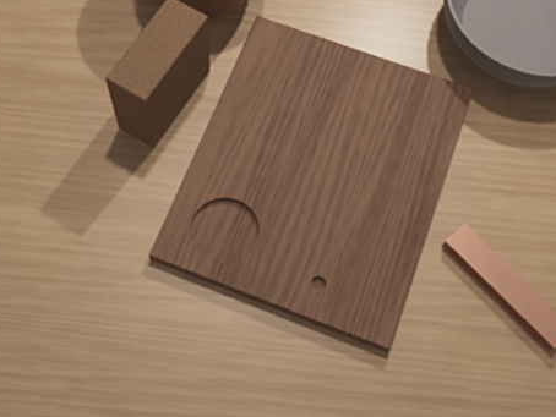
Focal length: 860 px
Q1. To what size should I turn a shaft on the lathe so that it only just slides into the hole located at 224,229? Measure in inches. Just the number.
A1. 1.8

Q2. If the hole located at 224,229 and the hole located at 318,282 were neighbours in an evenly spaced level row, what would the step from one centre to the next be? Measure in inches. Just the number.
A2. 2.8

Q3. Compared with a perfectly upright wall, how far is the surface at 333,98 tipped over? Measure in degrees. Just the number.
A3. 90

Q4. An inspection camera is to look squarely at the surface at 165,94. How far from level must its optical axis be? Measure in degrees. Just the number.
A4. 0

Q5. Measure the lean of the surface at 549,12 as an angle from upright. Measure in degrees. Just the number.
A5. 90

